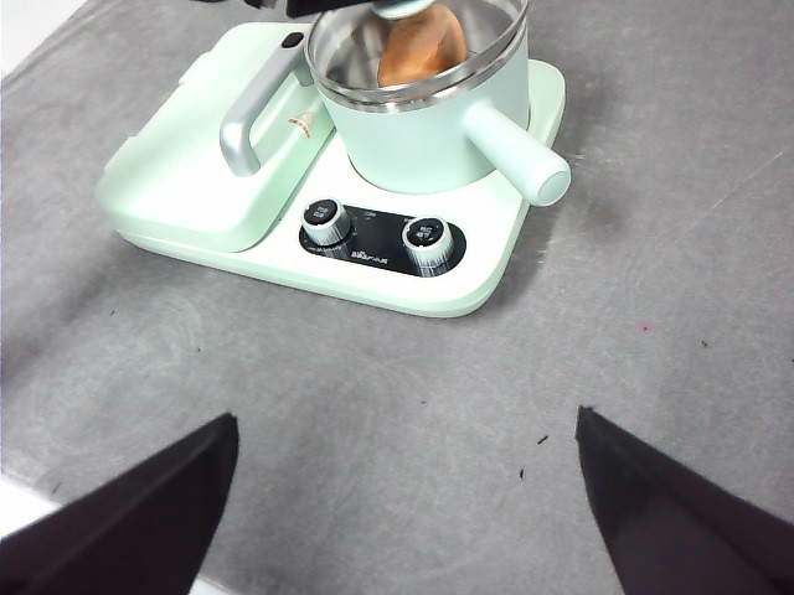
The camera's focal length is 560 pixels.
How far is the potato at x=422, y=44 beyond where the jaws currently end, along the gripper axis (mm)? 318 mm
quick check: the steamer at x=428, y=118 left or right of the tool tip Right
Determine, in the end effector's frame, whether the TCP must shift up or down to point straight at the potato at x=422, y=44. Up
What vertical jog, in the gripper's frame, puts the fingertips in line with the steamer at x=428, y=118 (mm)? Up by 48 mm
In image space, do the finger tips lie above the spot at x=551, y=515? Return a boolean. True
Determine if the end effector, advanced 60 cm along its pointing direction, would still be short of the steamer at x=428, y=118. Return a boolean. False
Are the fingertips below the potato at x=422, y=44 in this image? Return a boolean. True
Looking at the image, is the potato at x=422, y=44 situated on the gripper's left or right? Right
